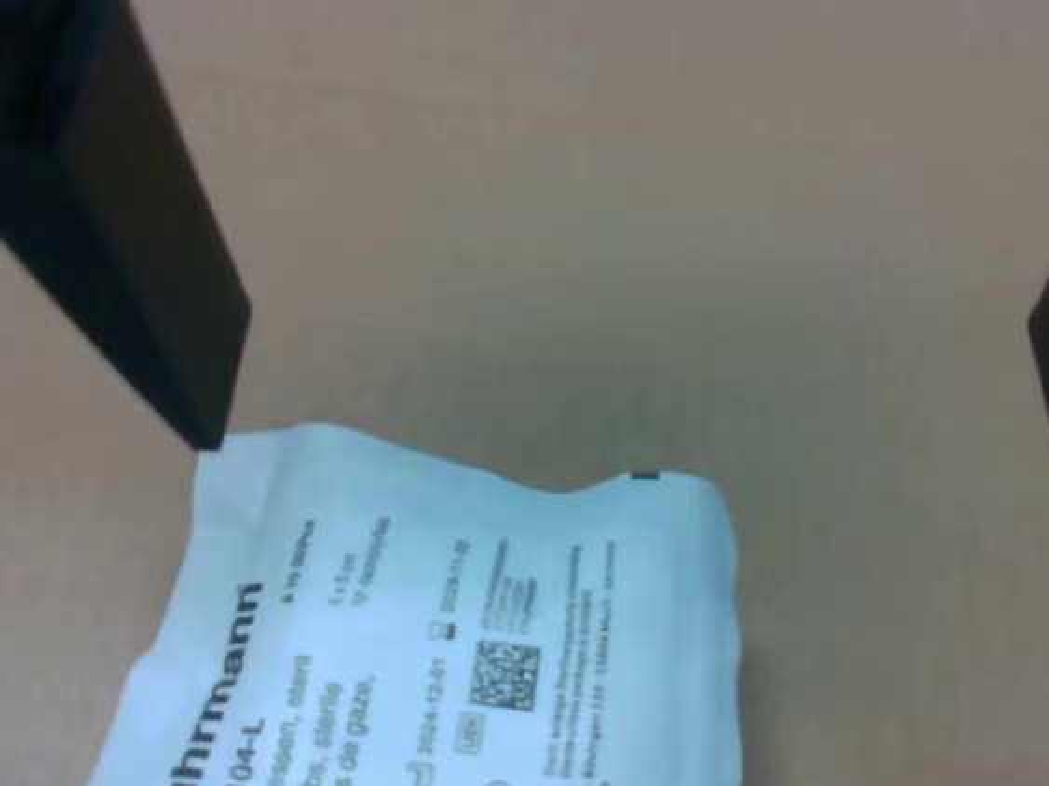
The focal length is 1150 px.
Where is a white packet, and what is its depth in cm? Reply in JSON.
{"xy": [429, 675], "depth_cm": 14.3}
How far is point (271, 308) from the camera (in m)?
0.212
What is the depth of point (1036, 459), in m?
0.206
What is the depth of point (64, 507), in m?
0.191
